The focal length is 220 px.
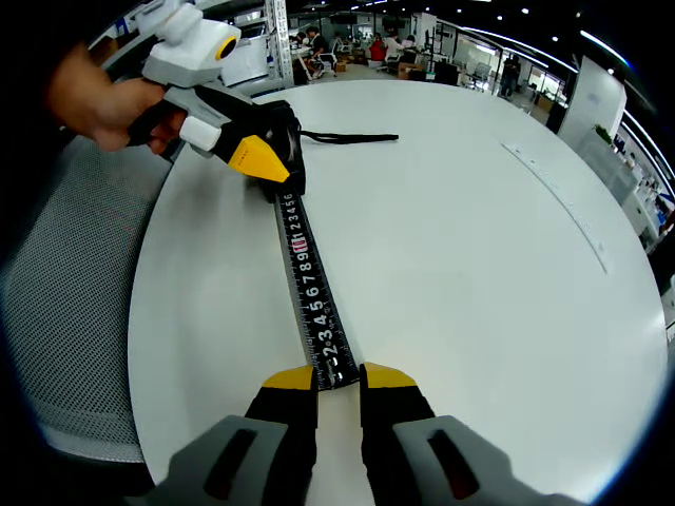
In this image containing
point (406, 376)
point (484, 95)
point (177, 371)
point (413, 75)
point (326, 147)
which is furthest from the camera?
point (413, 75)

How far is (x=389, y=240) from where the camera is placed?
0.175m

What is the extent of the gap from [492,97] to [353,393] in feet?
3.415

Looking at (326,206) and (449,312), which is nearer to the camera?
(449,312)

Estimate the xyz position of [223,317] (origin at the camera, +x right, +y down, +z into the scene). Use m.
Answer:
(-0.087, 0.042, 0.143)

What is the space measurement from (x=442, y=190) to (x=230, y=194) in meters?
0.229

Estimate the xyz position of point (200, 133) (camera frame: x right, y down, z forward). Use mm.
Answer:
(-105, -96, 122)

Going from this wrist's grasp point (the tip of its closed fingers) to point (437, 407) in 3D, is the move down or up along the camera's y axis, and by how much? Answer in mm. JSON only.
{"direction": "down", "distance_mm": 29}

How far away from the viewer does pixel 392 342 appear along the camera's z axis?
13.3 centimetres

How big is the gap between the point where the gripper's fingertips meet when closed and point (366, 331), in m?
0.024

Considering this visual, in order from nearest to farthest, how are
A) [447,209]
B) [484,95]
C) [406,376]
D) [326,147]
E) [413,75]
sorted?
[406,376] < [447,209] < [326,147] < [484,95] < [413,75]

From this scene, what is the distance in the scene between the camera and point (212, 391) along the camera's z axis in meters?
0.114

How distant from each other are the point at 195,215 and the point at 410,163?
0.251m

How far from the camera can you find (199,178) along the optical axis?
24.5 centimetres

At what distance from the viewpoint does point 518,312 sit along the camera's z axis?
5.30 inches

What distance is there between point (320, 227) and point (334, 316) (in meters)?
0.084

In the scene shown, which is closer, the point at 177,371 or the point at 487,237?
the point at 177,371

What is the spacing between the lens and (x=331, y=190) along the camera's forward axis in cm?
21.0

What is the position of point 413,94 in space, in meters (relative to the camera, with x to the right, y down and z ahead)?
(0.180, -0.412, 0.417)

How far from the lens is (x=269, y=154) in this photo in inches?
6.04

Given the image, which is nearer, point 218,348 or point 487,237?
point 218,348

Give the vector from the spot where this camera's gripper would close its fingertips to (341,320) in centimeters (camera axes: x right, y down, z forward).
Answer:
(-0.4, -2.6, 0.3)

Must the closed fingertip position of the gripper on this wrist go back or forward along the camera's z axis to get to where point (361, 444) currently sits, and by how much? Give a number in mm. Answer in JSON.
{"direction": "back", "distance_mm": 27}

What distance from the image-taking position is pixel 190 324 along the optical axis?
0.459ft

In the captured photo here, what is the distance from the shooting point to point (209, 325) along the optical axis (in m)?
0.140

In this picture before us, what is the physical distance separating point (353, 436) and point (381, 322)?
7.7 centimetres

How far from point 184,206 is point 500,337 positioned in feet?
1.128
